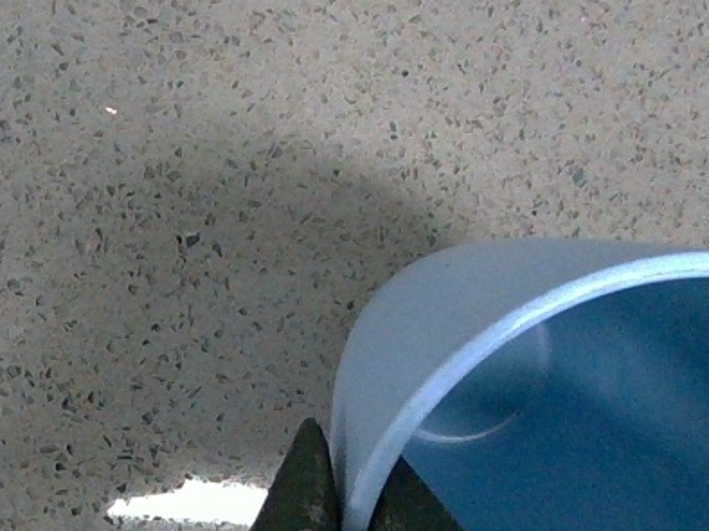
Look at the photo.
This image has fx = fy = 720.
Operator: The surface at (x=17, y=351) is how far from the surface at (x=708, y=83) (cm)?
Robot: Somewhere around 21.7 centimeters.
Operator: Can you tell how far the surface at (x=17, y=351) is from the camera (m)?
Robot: That's 0.153 meters.
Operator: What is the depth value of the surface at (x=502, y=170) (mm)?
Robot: Depth: 207 millimeters.
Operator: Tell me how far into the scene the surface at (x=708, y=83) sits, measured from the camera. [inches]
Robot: Roughly 9.5 inches from the viewpoint.
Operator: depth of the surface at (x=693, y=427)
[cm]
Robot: The camera is 13.9 centimeters from the surface at (x=693, y=427).
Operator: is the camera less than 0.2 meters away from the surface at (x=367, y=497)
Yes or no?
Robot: yes
